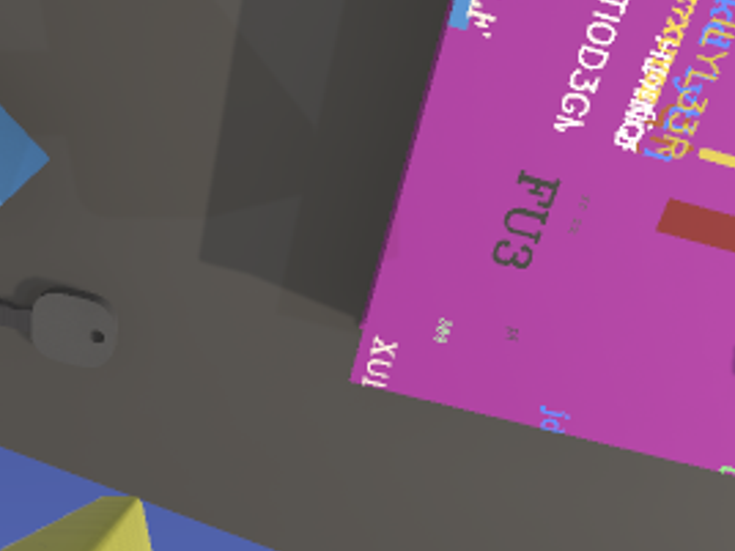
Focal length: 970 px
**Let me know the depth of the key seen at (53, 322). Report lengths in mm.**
261

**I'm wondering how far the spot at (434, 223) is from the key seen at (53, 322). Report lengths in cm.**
11.1

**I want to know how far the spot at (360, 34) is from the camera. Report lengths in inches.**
8.8

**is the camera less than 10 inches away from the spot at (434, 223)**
yes

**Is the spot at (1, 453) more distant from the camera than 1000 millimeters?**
no

